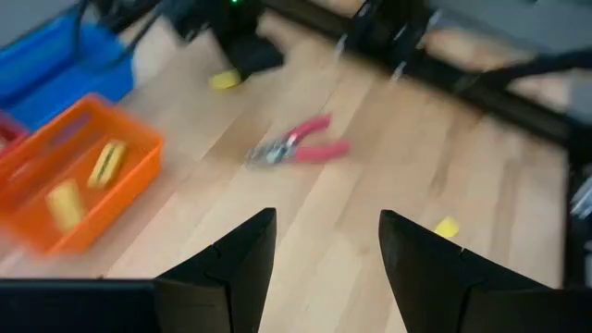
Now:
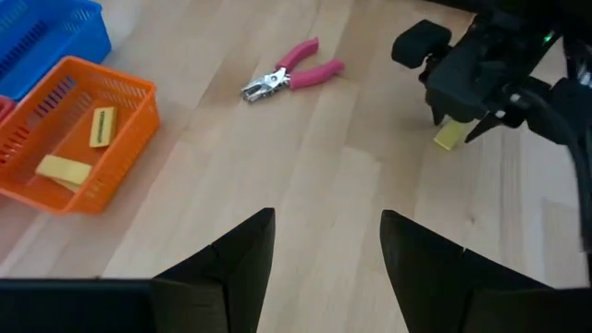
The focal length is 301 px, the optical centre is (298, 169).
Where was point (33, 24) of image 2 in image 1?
[70, 54]
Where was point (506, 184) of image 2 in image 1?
hidden
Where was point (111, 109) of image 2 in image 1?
[119, 149]
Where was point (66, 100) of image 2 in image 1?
[79, 135]
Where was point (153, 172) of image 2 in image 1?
[143, 220]
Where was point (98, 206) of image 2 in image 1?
[82, 247]
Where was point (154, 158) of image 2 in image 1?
[149, 206]
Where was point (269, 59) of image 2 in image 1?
[279, 128]
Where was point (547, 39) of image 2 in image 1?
moved
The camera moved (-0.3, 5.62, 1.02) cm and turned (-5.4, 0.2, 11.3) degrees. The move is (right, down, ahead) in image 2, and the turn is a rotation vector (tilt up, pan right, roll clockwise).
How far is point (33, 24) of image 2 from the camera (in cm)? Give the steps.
Same point in image 1: (70, 54)
Lens distortion: small
With the camera's turn undone = (70, 54) rotated by (5.4, -0.2, -11.3) degrees = (39, 70)
Shift in y = 70 - 24 = 46 px
Pixels from centre = 70 - 169 = -99 px
Depth = (focal length * move down - pixels from centre * move ahead) / shift = (301 * 5.62 - (-99) * 1.02) / 46 = (1691.62 - (-100.98)) / 46 = 1792.6 / 46 = 39.0 cm
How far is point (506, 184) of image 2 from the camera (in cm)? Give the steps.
Same point in image 1: hidden, so can't triangulate
Estimated depth ~ 34.9 cm
